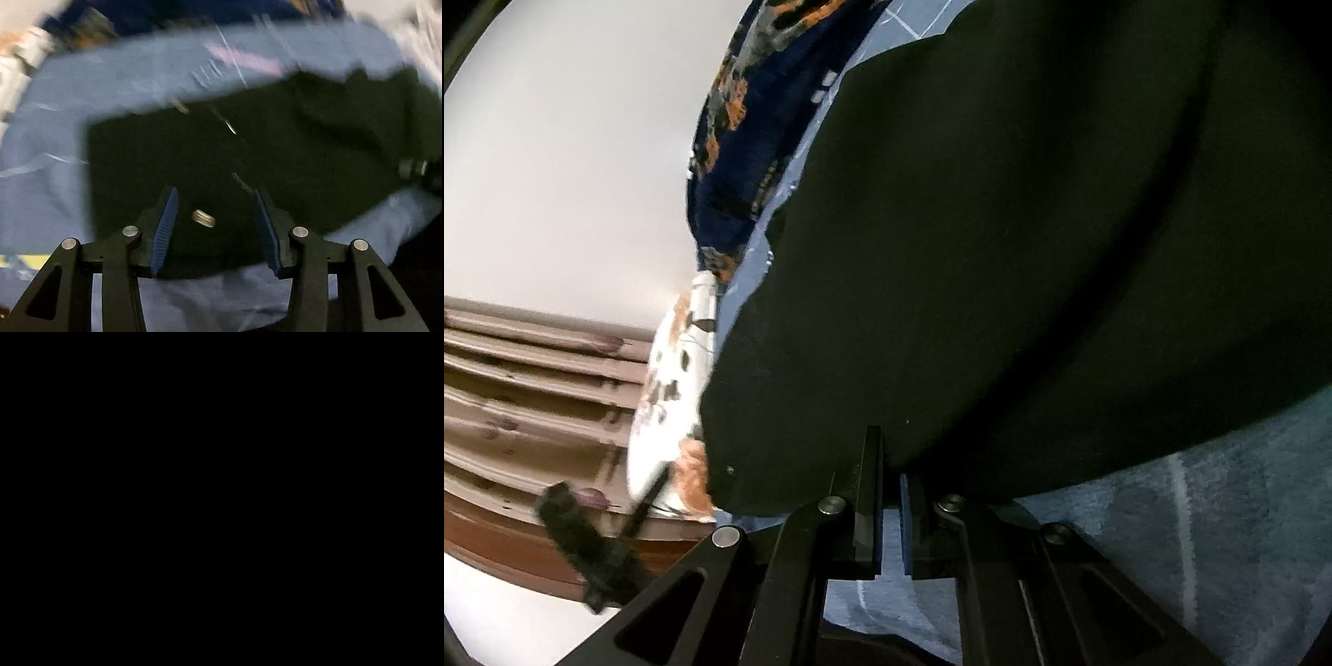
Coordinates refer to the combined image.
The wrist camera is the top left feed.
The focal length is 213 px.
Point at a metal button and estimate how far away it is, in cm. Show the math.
Pixel: (203, 218)
Edge pixels: (192, 212), (215, 224)
Size in the image = sqrt((215 - 192)^2 + (224 - 212)^2) = 26 px
True size ≈ 2.2 cm
Depth = focal length * true size / size in the image = 213 * 2.2 / 26 = 18.0 cm
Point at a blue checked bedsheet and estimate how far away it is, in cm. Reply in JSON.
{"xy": [48, 123], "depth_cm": 24.7}
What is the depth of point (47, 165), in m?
0.20
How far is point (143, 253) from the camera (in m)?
0.07
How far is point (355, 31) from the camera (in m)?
0.50
